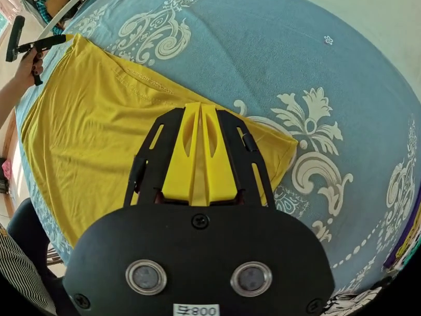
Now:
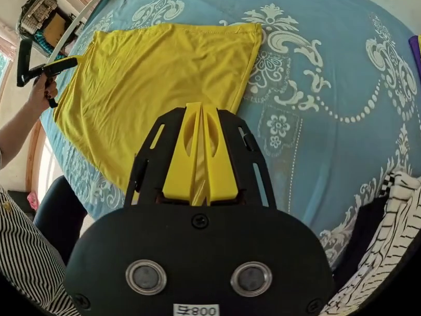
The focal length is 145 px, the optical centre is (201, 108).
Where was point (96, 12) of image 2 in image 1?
[91, 1]
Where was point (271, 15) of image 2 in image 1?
[315, 114]
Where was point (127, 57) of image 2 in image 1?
[95, 103]
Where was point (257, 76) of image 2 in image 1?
hidden
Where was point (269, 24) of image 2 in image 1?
[307, 133]
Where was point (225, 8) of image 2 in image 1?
[250, 73]
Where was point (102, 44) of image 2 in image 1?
[77, 60]
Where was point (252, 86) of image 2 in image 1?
hidden
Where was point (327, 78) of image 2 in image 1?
[334, 229]
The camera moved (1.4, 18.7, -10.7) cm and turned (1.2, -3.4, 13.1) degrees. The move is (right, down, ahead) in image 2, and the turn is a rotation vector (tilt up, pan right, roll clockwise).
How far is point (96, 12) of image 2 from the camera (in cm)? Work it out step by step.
Match in image 1: (91, 1)
Lens distortion: too large to triangulate
Depth ≈ 61.5 cm
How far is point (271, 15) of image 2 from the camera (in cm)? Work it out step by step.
Match in image 1: (315, 114)
Lens distortion: too large to triangulate
Depth ≈ 27.3 cm
